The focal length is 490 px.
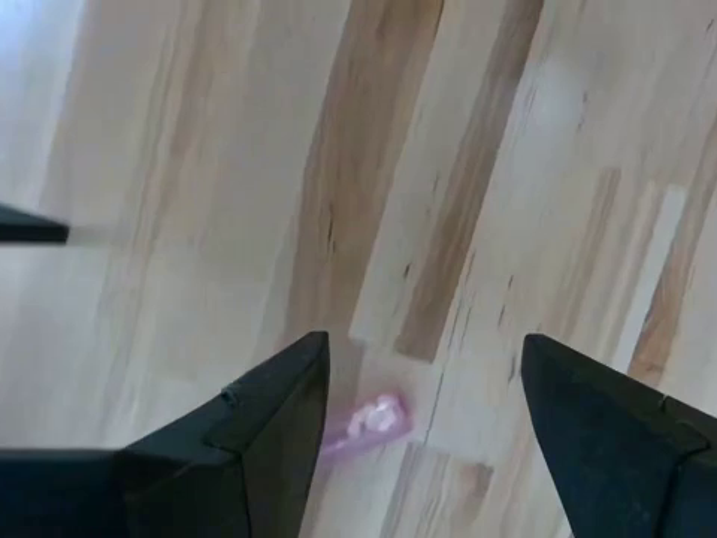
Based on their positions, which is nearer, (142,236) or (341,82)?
(341,82)

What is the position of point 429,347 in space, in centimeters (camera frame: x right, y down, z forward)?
(3.5, 3.9, 23.6)

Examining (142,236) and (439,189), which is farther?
(142,236)

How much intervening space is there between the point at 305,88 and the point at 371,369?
0.14 metres

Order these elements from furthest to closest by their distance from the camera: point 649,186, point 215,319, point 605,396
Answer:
point 215,319
point 649,186
point 605,396

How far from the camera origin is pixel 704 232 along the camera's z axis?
0.691 feet

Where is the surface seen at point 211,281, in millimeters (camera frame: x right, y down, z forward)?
(-75, 7, 254)

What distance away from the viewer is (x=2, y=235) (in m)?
0.23

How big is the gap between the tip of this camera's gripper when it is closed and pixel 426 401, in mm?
138

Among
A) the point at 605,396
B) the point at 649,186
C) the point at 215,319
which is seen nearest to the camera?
the point at 605,396

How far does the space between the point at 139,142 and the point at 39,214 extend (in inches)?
2.69

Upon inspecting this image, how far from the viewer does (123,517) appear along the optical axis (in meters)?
0.04

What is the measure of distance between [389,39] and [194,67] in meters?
0.10

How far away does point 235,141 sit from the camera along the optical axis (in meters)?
0.25

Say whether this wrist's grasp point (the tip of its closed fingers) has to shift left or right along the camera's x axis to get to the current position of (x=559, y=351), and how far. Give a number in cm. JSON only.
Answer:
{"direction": "right", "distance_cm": 2.2}

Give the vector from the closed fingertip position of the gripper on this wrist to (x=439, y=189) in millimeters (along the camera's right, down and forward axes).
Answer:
(22, -58, 123)

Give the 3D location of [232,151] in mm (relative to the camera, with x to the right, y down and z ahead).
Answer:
(-63, -59, 248)

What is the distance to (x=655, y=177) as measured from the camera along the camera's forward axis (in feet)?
0.70

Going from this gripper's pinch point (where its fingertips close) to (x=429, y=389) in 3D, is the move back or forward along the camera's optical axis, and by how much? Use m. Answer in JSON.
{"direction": "forward", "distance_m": 0.129}

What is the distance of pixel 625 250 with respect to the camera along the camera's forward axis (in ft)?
0.71

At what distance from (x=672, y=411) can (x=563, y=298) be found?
165 mm

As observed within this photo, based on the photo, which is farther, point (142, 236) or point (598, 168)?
point (142, 236)

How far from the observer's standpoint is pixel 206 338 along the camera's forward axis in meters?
0.26

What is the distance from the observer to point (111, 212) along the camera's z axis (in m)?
0.26

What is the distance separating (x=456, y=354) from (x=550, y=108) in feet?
0.41

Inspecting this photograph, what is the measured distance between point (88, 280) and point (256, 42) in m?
0.15

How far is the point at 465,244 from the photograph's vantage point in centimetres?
23.0
